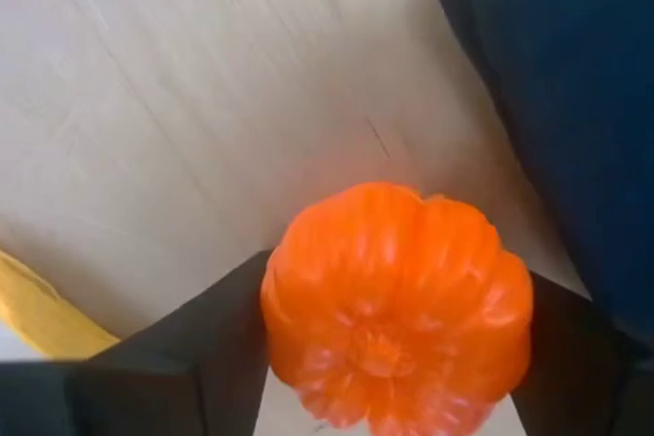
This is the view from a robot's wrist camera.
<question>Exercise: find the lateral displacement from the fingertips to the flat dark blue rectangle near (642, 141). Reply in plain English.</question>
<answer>Something like 4.6 cm right.</answer>
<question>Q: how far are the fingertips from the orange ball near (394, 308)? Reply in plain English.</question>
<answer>That's about 3.7 cm.</answer>
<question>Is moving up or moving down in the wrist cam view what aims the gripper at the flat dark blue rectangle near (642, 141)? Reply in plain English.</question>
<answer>Direction: up.</answer>
